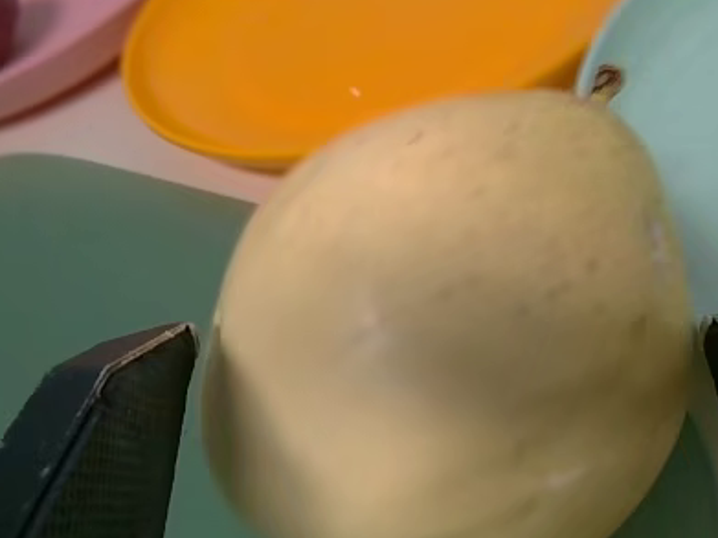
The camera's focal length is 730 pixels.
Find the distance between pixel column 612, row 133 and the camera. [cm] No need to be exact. Around 9 cm
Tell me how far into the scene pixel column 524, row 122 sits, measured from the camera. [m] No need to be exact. Around 0.09 m
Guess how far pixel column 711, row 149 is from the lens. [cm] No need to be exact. Around 17 cm
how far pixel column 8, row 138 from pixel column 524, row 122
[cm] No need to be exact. Around 27 cm
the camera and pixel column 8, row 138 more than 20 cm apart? Yes
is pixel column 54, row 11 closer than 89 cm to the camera Yes
